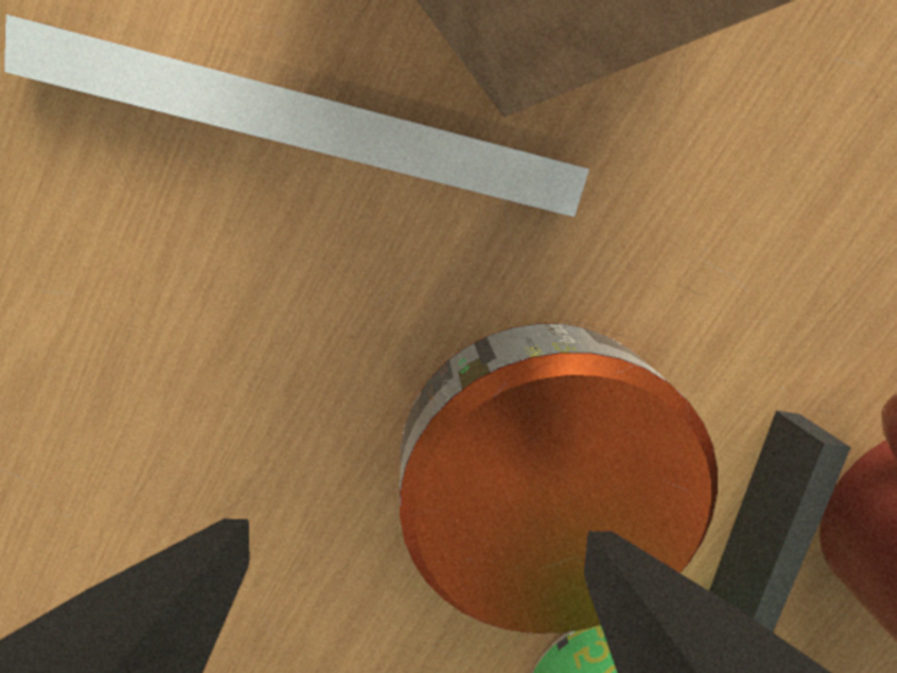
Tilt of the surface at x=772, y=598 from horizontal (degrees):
0 degrees
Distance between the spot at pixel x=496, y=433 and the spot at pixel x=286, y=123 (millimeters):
91 millimetres
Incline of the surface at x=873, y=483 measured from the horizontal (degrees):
87 degrees
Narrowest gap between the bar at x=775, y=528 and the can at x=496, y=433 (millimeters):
30 millimetres
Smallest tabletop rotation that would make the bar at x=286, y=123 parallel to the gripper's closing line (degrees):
11 degrees
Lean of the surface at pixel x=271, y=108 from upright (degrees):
90 degrees
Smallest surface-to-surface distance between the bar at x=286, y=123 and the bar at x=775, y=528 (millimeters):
94 millimetres
